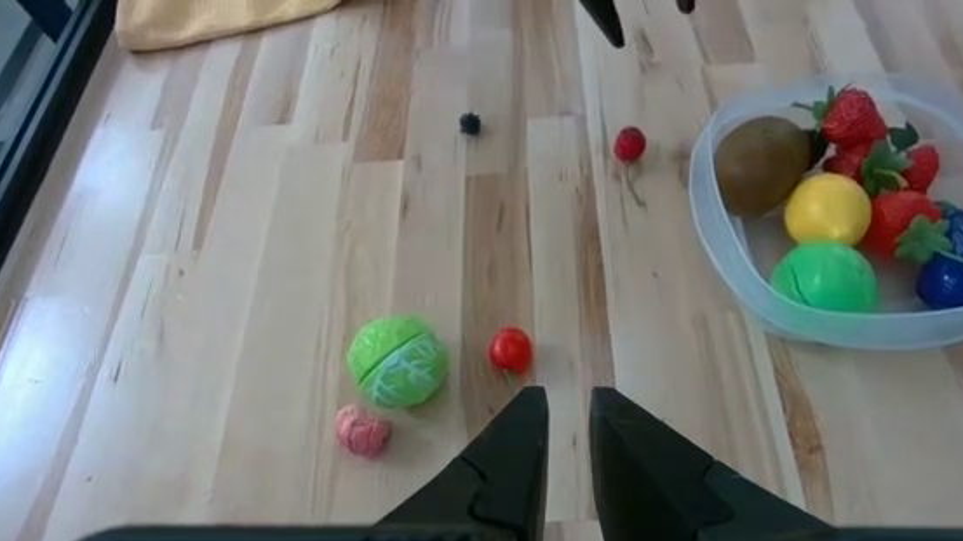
Estimate from the photo: is the green cabbage within 0.1 m of the gripper's fingertips in a straight line?
no
Does steering the gripper right carry it toward the tiny dark bead?
no
Would a straight-line move of 0.11 m from the gripper's fingertips be too short to reach the red tomato at pixel column 509, row 350?
yes
If the gripper has to get closer to the tiny dark bead, which way should it move vertically in the image, down or up?
up
